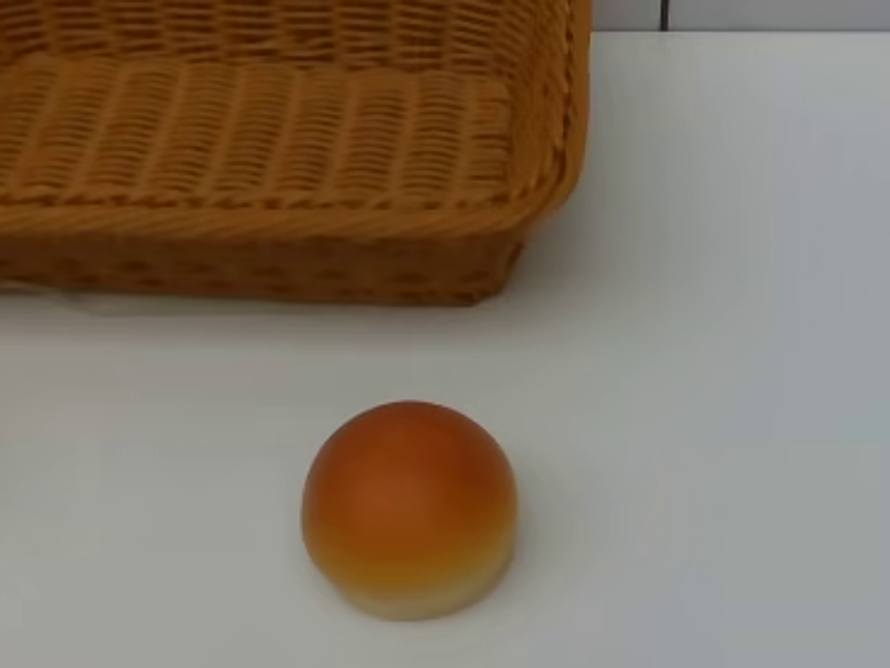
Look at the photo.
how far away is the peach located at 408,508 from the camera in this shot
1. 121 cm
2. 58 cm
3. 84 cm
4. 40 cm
4. 40 cm
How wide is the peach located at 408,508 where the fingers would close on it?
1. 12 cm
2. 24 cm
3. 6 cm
3. 6 cm
